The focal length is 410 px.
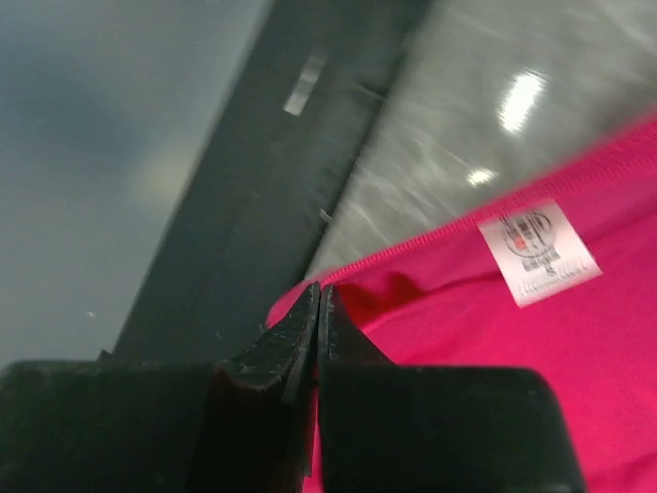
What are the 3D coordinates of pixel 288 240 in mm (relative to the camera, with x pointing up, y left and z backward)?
(3, 38, -325)

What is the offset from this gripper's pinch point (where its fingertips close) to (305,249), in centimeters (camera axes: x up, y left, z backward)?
(1.5, 2.0, -17.5)

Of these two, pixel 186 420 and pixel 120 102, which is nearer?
pixel 186 420

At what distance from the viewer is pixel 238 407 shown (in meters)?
0.046

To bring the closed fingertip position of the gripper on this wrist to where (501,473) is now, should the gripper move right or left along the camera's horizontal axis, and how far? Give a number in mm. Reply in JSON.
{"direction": "right", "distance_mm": 17}

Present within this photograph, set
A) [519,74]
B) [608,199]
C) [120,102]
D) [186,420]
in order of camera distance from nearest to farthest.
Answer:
[186,420] < [608,199] < [519,74] < [120,102]

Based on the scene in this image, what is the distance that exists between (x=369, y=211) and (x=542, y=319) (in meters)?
0.154

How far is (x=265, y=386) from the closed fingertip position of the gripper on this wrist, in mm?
94

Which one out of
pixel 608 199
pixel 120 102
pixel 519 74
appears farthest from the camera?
pixel 120 102

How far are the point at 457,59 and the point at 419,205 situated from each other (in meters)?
0.119

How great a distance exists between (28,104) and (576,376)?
0.491m

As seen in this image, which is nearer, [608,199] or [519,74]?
[608,199]

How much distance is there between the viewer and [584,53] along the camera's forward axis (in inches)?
12.18

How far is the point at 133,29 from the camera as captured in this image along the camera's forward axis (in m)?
0.332

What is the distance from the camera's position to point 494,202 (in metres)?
0.309

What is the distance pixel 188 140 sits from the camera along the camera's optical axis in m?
0.329

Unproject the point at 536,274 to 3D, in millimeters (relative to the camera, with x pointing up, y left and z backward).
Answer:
(-22, -146, -294)

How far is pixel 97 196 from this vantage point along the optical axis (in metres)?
0.336

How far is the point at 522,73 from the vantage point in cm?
31.3

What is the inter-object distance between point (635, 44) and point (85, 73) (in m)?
0.441

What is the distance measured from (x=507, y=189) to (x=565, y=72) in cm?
10.1

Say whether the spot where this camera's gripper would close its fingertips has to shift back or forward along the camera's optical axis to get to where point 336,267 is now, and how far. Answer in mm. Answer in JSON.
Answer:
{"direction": "forward", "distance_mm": 176}

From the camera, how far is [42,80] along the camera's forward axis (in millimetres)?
337

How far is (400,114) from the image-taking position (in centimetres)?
32.0

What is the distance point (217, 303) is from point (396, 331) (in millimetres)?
146

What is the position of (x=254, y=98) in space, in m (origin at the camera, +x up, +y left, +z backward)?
(0.117, 0.066, -0.322)
